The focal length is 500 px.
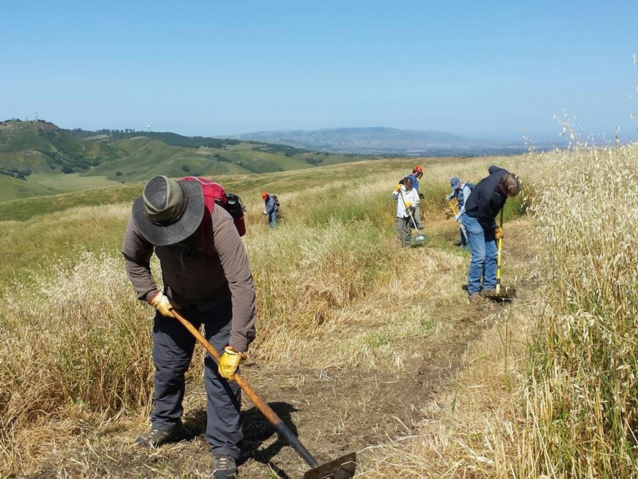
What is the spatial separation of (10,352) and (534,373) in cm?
362

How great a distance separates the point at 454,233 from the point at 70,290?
395 inches

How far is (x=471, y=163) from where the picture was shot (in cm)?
2405

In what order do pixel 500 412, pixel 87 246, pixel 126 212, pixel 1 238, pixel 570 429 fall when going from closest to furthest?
pixel 570 429 → pixel 500 412 → pixel 87 246 → pixel 1 238 → pixel 126 212

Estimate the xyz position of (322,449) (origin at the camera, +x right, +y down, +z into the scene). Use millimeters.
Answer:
(28, 1555, 3721)

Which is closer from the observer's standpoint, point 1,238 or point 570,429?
point 570,429

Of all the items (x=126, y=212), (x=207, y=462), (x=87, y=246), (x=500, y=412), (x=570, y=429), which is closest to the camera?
(x=570, y=429)

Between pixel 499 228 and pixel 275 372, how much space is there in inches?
155

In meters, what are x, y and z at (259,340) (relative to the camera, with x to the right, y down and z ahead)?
(-0.67, 1.14, 5.66)

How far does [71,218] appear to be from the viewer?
21.3m

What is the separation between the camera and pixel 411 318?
622 centimetres

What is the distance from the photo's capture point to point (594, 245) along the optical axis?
2.56 m

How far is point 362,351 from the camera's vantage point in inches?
208

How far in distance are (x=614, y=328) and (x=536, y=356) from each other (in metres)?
0.49

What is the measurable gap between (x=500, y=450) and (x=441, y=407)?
5.23 ft

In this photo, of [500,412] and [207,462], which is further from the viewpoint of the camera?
[207,462]

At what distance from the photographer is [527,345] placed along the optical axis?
9.35ft

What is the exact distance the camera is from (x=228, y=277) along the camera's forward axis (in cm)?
308

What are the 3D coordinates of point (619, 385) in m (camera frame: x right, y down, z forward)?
(1.38, 0.67, 2.31)

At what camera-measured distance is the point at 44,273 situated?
6219 millimetres

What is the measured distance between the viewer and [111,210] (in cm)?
2328

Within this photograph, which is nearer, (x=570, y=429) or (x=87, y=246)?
(x=570, y=429)

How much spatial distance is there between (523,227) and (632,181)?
31.1ft
